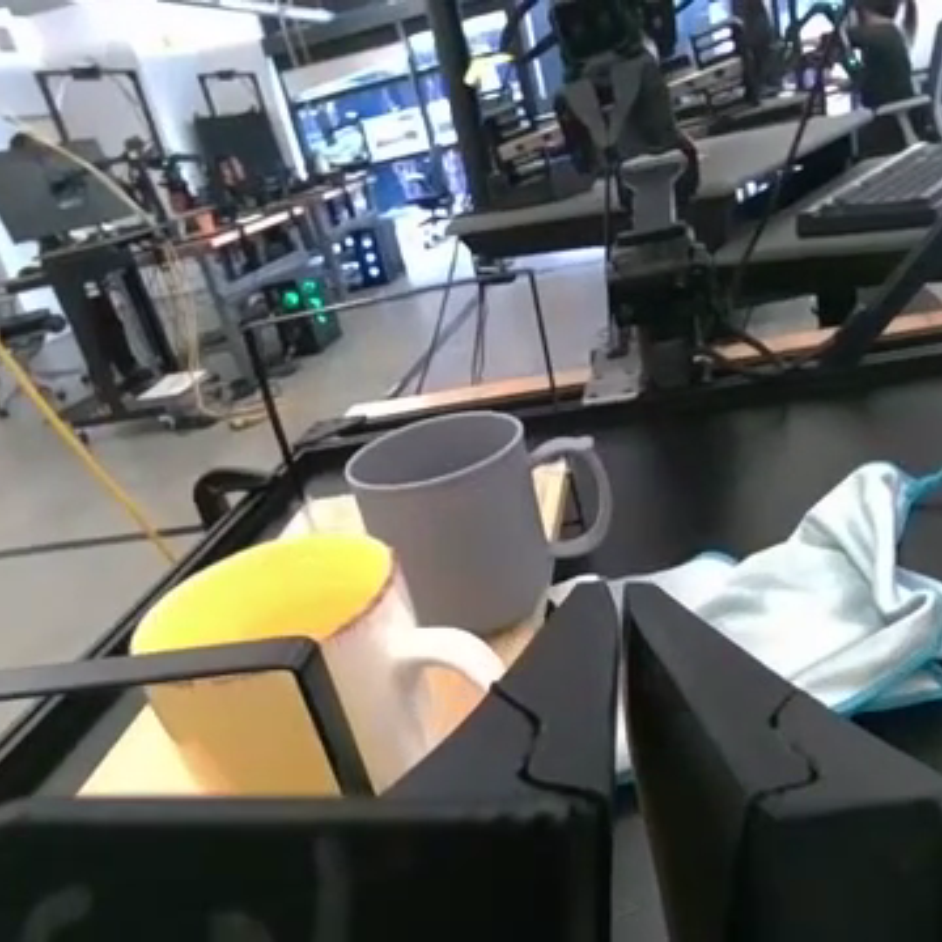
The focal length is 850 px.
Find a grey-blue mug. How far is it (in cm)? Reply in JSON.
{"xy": [477, 488], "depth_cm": 38.0}
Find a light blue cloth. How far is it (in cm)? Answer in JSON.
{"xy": [838, 616], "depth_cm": 41.8}
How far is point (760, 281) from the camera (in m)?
1.027
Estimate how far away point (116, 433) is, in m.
4.506
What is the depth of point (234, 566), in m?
0.307
